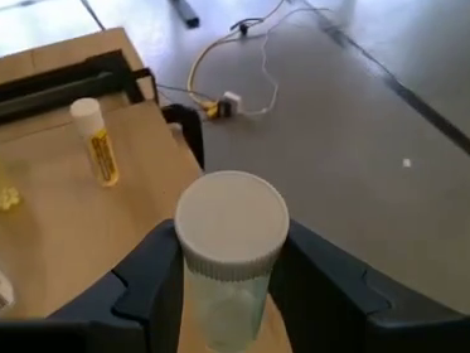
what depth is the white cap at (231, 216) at 9 cm
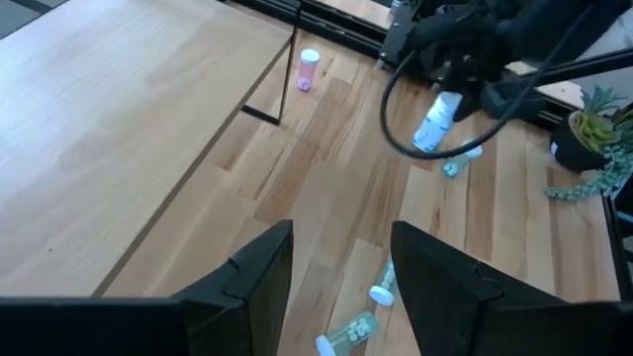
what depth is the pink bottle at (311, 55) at 46 cm
